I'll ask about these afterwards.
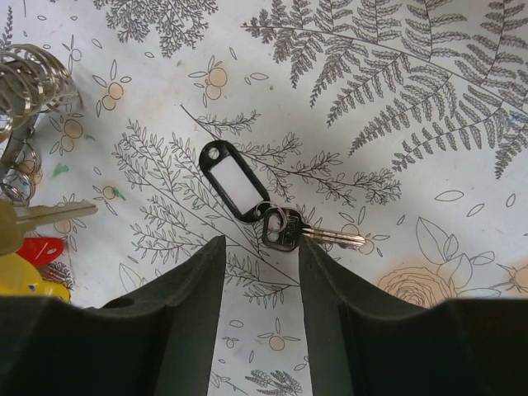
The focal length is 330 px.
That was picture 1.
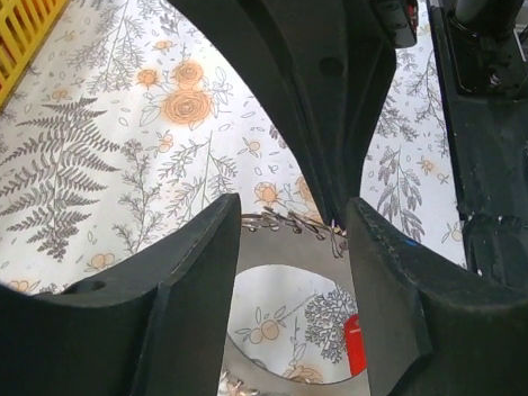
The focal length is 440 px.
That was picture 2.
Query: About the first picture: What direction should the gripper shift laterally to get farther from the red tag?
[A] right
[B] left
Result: A
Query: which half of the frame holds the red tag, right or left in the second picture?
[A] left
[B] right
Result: B
